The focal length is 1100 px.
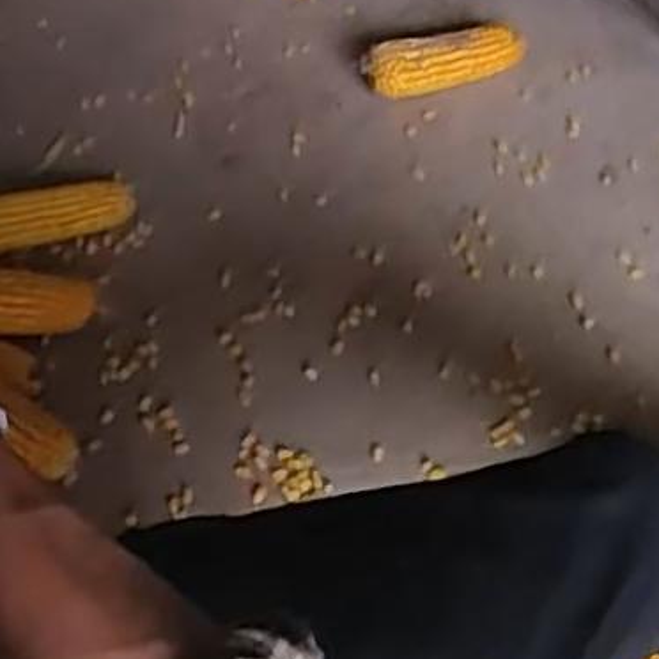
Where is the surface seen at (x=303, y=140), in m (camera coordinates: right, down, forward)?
(-0.027, -0.197, 1.142)

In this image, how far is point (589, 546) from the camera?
48.9 cm

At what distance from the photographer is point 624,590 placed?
19.82 inches

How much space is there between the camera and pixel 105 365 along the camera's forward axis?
1.008 meters

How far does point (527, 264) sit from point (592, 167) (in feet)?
0.442

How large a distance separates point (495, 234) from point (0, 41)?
1.932 ft

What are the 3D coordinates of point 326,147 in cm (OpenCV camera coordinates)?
(-0.3, -18.8, 113.4)

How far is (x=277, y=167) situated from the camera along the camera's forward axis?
1133mm

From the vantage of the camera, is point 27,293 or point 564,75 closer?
point 27,293

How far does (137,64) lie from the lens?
118.5cm

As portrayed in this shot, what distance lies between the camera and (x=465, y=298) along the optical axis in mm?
1032

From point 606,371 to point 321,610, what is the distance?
1.900ft

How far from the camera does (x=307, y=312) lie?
103.4 centimetres

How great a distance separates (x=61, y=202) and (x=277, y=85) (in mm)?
282

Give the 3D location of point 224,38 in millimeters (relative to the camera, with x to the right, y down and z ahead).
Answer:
(-117, -322, 1205)

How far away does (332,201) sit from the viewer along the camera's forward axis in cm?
109.8

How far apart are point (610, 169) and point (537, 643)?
0.695m

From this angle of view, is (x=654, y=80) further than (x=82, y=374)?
Yes

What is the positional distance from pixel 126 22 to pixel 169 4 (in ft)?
0.168

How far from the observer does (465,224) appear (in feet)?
3.501
